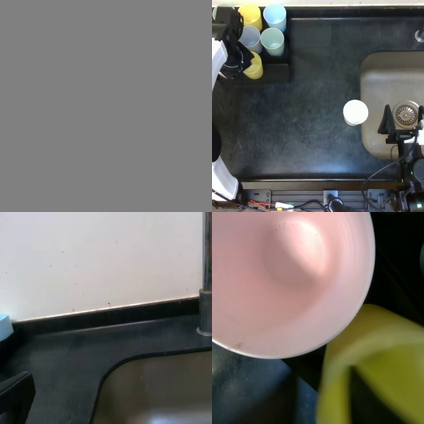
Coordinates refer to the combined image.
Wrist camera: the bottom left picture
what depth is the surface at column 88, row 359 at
It's about 40.4 centimeters away.
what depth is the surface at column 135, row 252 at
It's about 43.4 centimeters away.
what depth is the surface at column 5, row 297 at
It's about 54.5 centimeters away.
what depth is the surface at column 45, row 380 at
It's about 38.0 centimeters away.
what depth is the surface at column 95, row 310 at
It's about 51.0 centimeters away.
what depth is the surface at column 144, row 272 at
It's about 44.9 centimeters away.
